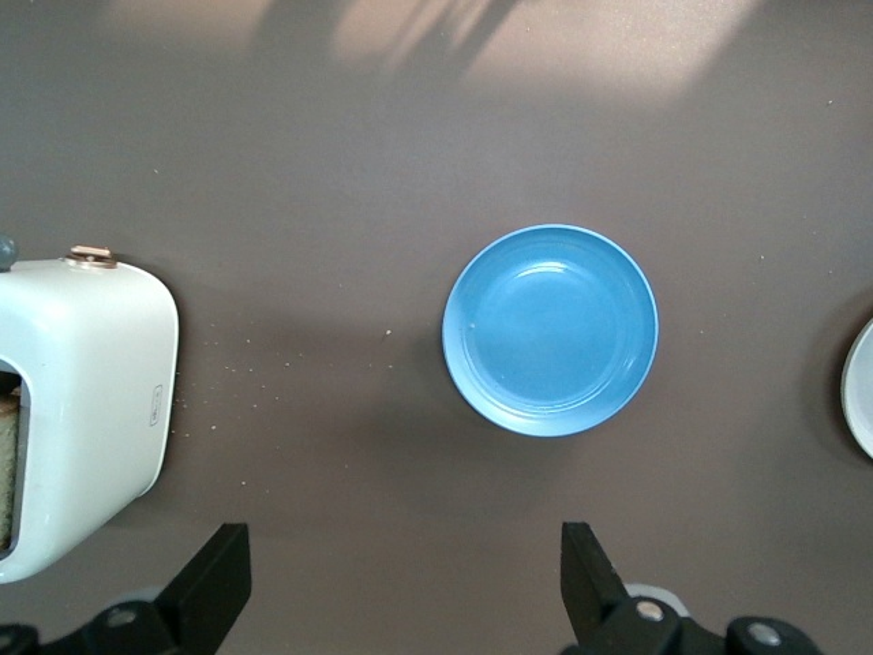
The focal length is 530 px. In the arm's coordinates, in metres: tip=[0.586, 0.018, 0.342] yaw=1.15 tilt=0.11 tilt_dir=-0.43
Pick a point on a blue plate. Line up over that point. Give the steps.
Blue plate: at (550, 321)
Going straight down, the gripper lands at: (430, 326)
Error right in the image ≈ 0.114 m
Error up in the image ≈ 0.005 m
Image right, in the arm's axes = (cos(yaw), sin(yaw)) = (cos(1.15), sin(1.15)) = (0.408, 0.913)
Image up, in the arm's axes = (-sin(yaw), cos(yaw)) = (-0.913, 0.408)
Move = error right · image right + error up · image up = 0.114 · (0.408, 0.913) + 0.005 · (-0.913, 0.408) = (0.042, 0.106) m
New position = tip + move = (0.586, 0.018) + (0.042, 0.106) = (0.628, 0.124) m
Length of the move = √(0.042² + 0.106²) = 0.114 m
Lined up to begin with (within 0.02 m)? 0.114 ≥ 0.02, so no
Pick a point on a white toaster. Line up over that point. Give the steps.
White toaster: at (89, 324)
Going straight down, the gripper lands at: (430, 326)
Error right in the image ≈ -0.235 m
Error up in the image ≈ 0.032 m
Image right, in the arm's axes = (cos(yaw), sin(yaw)) = (cos(1.15), sin(1.15)) = (0.408, 0.913)
Image up, in the arm's axes = (-sin(yaw), cos(yaw)) = (-0.913, 0.408)
Move = error right · image right + error up · image up = -0.235 · (0.408, 0.913) + 0.032 · (-0.913, 0.408) = (-0.125, -0.201) m
New position = tip + move = (0.586, 0.018) + (-0.125, -0.201) = (0.461, -0.183) m
Length of the move = √((-0.125)² + (-0.201)²) = 0.237 m
Lined up to begin with (within 0.02 m)? 0.237 ≥ 0.02, so no
